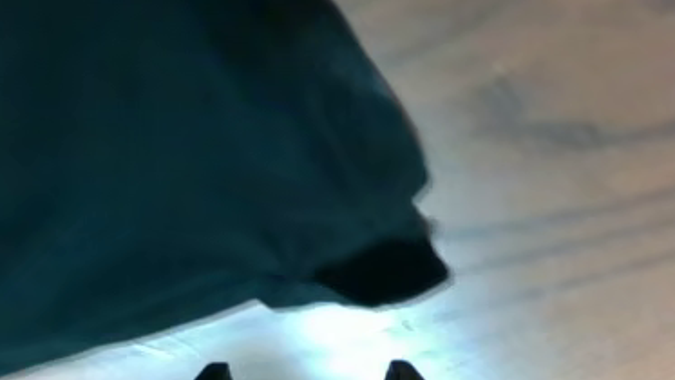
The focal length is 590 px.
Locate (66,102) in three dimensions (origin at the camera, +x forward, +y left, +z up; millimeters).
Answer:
(144, 68, 22)

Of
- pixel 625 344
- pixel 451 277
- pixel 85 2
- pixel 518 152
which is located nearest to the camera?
pixel 85 2

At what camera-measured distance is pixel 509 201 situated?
0.182 m

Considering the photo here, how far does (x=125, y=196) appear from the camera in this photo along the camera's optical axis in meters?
0.160

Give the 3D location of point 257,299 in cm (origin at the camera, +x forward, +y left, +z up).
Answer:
(18.5, 2.5, -3.5)

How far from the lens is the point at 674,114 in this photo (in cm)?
17.5

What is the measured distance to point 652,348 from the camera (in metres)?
0.227

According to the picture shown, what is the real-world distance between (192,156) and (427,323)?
0.327 feet

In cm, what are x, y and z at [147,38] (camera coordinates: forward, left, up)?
(14.0, 4.6, 3.6)

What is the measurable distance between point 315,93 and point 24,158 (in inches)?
3.08

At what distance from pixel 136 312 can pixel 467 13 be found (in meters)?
0.130

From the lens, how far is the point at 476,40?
154 mm

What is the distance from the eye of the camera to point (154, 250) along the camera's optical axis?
17.0 centimetres

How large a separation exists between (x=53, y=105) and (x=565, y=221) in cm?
15.3

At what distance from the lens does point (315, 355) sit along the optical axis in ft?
0.662

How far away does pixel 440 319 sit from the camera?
0.202m

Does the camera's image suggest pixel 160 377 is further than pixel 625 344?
No

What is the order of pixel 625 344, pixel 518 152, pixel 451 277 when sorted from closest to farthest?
pixel 518 152, pixel 451 277, pixel 625 344

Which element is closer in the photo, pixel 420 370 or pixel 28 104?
pixel 28 104

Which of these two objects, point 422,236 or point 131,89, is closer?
point 131,89

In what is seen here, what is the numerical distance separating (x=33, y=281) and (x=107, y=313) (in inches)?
0.94

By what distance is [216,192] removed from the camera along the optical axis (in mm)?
163
